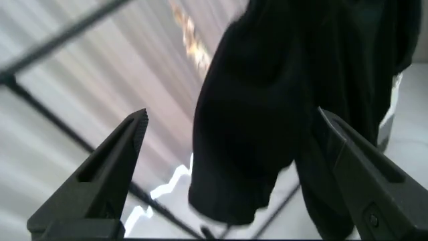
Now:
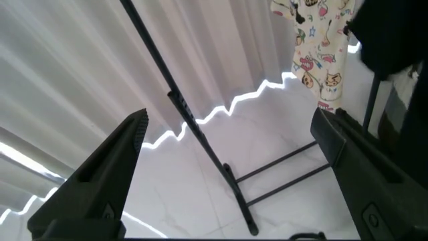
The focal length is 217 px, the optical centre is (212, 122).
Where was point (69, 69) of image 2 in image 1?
[15, 183]
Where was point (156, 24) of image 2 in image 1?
[97, 114]
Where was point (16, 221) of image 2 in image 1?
out of view
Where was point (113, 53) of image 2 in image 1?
[60, 153]
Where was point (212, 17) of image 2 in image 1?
[148, 93]
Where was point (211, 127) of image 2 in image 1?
[180, 191]
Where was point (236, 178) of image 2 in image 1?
[217, 234]
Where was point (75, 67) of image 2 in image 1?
[21, 180]
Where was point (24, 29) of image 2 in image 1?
out of view
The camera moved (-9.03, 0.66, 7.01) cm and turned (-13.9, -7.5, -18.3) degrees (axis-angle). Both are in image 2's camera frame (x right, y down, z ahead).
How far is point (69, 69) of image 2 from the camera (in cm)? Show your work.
Same point in image 1: (15, 183)
Lens distortion: too large to triangulate
Depth by eye ≈ 103.8 cm
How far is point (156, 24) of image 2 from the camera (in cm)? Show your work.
Same point in image 1: (97, 114)
Lens distortion: small
With the camera's turn undone = (97, 114) rotated by (13.9, 7.5, 18.3) degrees = (142, 31)
Parallax in x = 142 - 156 = -14 px
Pixels from centre = 142 - 212 = -70 px
Depth = (focal length × move right - pixels from centre × move ahead) / parallax = (217 × (-9.03) - (-70) × 7.01) / (-14) = (-1959.51 - (-490.7)) / (-14) = -1468.81 / (-14) = 104.9 cm
